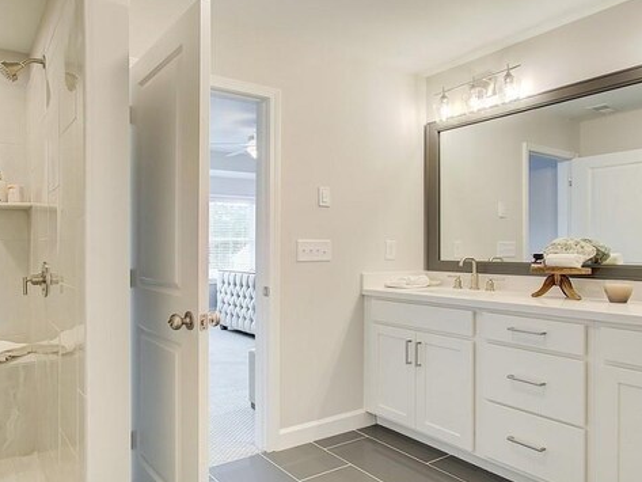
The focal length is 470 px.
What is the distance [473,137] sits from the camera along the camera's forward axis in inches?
125

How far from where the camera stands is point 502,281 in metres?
2.93

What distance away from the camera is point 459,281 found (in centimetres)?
306

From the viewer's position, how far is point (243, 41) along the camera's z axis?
252cm

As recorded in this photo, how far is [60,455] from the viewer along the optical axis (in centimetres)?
173

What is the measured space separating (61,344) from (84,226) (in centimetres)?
60

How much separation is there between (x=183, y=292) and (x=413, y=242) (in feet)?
6.92

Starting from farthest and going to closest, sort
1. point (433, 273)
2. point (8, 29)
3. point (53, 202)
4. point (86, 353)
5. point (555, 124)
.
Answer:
point (433, 273) > point (555, 124) > point (8, 29) > point (53, 202) > point (86, 353)

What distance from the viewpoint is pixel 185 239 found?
1486 mm

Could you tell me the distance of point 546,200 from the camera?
9.17 feet

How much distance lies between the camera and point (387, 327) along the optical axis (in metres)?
2.86

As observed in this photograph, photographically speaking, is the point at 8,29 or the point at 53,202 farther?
the point at 8,29

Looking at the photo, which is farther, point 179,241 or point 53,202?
point 53,202

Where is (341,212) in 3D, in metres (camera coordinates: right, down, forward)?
(0.12, -0.17, 2.91)

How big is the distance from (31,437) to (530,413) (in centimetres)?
243

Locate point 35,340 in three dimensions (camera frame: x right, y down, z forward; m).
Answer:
(-1.46, 0.51, 2.25)

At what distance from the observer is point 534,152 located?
288 centimetres

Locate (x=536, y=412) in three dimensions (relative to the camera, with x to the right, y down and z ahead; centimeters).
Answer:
(95, 76, 215)

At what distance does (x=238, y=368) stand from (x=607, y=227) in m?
3.11

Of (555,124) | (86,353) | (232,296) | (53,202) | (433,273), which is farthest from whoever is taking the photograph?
(232,296)

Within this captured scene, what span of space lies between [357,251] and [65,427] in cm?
190

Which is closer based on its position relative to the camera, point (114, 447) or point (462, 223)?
point (114, 447)

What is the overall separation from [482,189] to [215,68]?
72.0 inches
